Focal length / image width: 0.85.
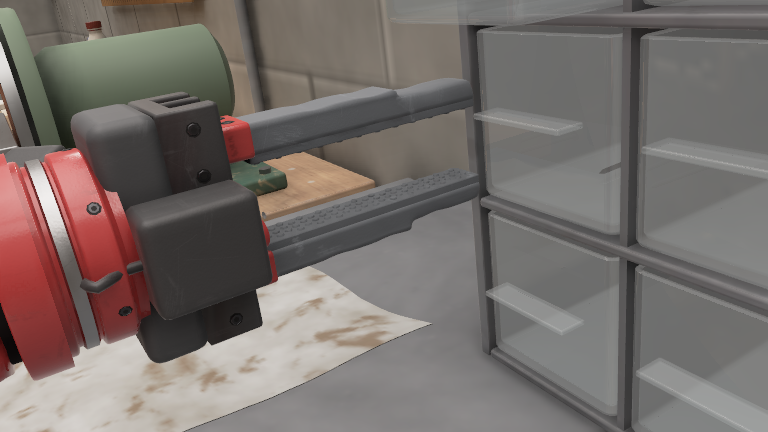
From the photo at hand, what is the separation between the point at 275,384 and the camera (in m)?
0.396

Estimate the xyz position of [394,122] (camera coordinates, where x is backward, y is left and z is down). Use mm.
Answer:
(-256, -4, -36)

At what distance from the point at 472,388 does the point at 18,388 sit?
290 mm

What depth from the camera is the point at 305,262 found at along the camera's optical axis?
249 millimetres

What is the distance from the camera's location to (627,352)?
0.994 ft

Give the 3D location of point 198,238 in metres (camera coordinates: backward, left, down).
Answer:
(-0.191, 0.054, 0.007)

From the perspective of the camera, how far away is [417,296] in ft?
1.573

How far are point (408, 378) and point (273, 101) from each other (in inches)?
28.69

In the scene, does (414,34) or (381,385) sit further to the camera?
(414,34)

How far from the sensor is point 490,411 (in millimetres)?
351

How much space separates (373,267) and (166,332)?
1.065 feet

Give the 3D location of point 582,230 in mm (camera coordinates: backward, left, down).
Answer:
(-305, -92, 7)

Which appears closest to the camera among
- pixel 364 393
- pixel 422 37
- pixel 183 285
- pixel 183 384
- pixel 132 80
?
pixel 183 285

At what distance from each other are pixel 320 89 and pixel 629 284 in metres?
0.649

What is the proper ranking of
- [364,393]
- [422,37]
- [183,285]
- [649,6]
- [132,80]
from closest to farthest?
[183,285] < [649,6] < [364,393] < [422,37] < [132,80]

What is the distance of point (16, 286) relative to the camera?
17.4 centimetres

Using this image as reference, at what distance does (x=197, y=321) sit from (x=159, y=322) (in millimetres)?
13

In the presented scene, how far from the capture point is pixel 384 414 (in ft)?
1.179

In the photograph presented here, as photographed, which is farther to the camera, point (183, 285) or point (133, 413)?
point (133, 413)

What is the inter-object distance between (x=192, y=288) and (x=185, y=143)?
4.5cm

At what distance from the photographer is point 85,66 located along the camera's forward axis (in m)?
0.719

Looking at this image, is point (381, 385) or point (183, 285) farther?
point (381, 385)

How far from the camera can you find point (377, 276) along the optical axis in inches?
20.38
